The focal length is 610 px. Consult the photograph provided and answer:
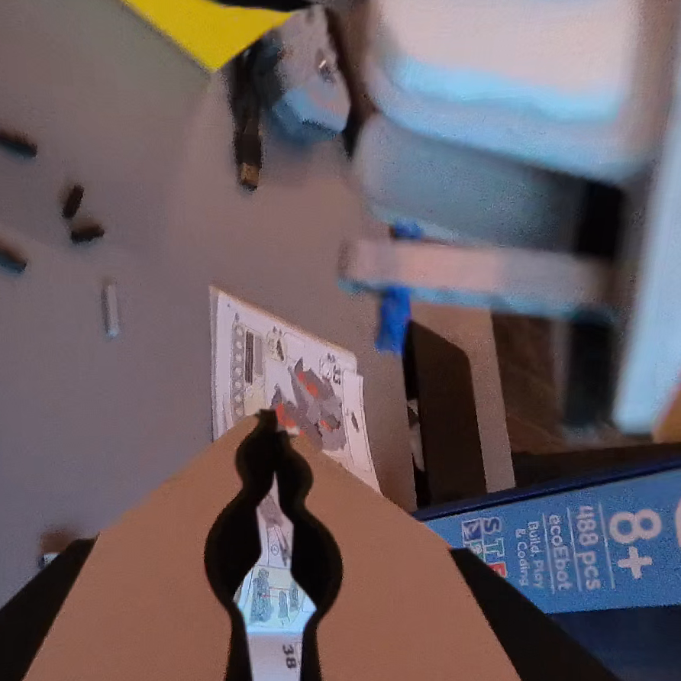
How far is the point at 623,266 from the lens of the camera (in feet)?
0.363

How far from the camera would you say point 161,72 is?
0.380 meters

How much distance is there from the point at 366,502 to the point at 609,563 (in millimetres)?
230

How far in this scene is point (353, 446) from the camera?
39.1 cm

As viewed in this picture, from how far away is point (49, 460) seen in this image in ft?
0.767

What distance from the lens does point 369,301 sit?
479 mm

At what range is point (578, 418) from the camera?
0.117 meters

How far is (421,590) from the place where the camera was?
0.082 meters

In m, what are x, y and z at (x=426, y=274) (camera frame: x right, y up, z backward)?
(0.015, 0.010, -0.119)

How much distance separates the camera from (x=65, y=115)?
0.311 metres

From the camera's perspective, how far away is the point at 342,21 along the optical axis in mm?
543

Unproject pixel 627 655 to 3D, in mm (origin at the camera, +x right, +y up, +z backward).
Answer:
(128, -141, -260)

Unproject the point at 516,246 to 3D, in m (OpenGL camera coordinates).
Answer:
(0.035, 0.016, -0.135)
